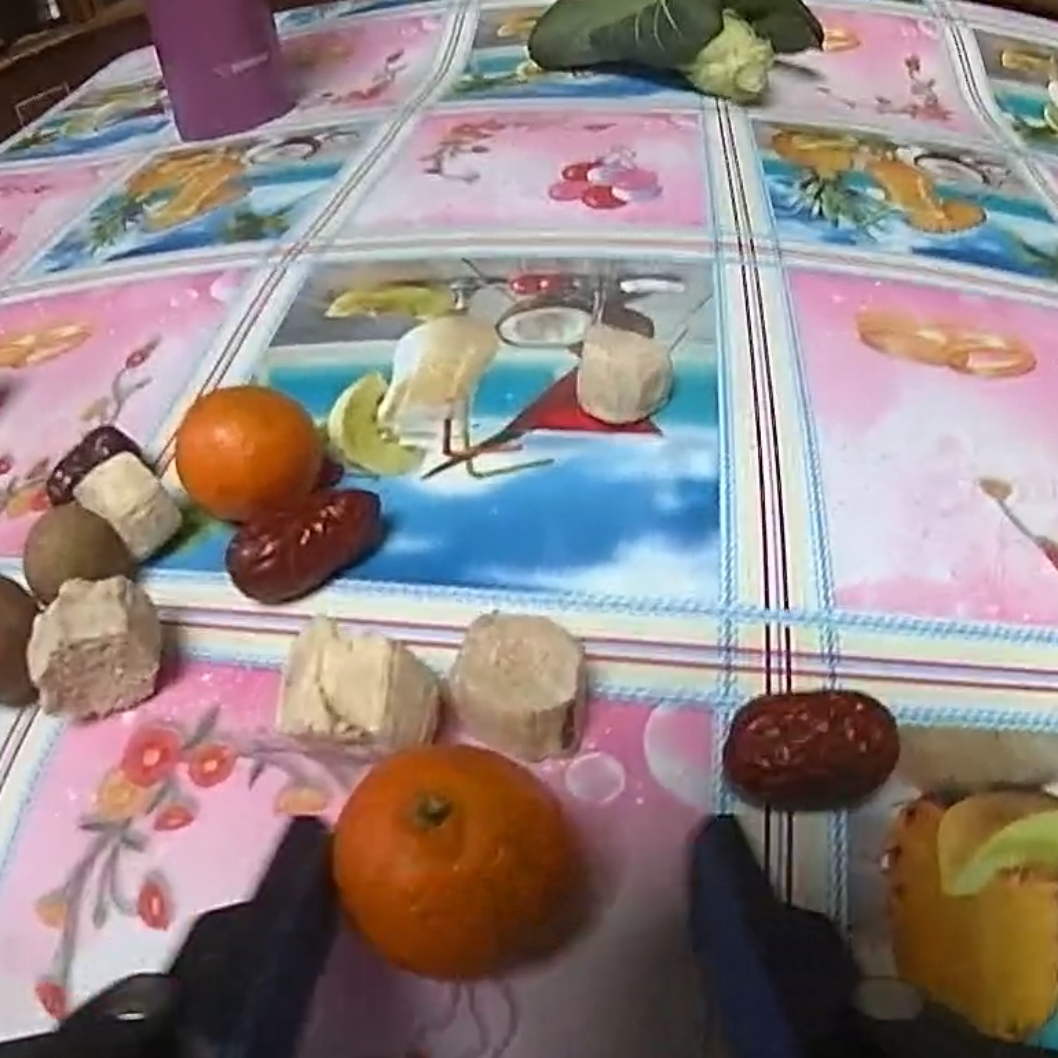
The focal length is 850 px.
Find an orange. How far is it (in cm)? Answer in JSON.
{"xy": [453, 853], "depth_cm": 10.0}
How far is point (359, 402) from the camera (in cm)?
20.3
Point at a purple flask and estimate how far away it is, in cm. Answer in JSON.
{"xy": [193, 8], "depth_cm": 30.3}
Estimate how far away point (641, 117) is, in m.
0.32
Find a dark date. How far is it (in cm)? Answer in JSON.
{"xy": [102, 443], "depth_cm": 18.1}
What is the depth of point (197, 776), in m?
0.14
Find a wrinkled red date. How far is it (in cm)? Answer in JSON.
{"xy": [797, 749], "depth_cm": 11.9}
